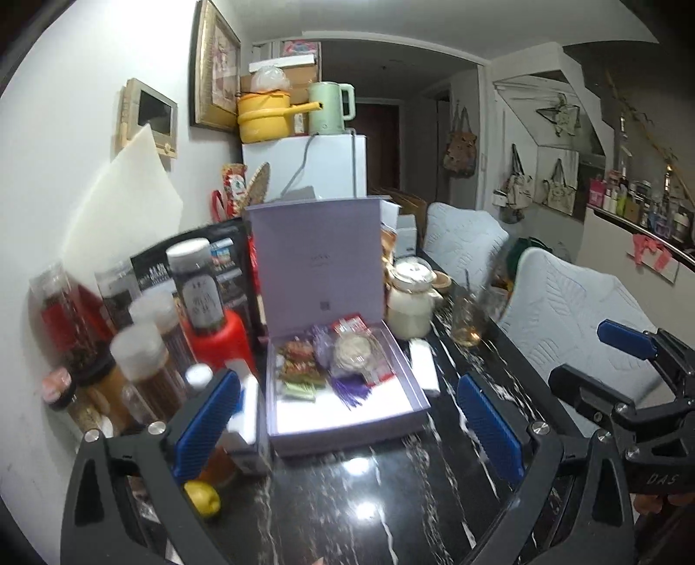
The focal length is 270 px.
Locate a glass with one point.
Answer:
(469,315)

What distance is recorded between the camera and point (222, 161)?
88.8 centimetres

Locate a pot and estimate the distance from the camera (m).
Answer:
(411, 300), 0.485 m

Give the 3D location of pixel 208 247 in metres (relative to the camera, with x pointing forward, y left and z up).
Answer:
(0.294, 0.168, 0.057)

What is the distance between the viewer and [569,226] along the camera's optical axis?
1.564 metres

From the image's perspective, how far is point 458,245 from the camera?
2.714 feet

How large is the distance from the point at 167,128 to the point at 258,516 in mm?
752

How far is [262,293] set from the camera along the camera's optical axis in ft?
1.482

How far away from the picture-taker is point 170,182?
0.477 m

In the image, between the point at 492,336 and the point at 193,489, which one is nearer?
the point at 193,489

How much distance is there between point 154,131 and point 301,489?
2.285 ft

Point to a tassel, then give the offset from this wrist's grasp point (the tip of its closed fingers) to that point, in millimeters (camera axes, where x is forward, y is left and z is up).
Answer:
[352, 389], offset (290, -11, -122)

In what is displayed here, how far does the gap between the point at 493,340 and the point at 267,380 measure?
470 millimetres

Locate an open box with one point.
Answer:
[348,417]

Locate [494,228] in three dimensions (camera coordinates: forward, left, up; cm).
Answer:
(68.5, -43.8, 19.4)

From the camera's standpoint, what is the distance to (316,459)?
0.315 meters

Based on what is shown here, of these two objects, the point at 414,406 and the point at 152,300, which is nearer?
the point at 152,300

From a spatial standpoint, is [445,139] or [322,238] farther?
[445,139]

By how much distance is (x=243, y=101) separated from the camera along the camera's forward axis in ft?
2.583

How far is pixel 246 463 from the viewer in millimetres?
267

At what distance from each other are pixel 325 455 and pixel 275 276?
0.298 m

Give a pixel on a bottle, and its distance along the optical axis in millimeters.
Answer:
[200,287], 288 millimeters
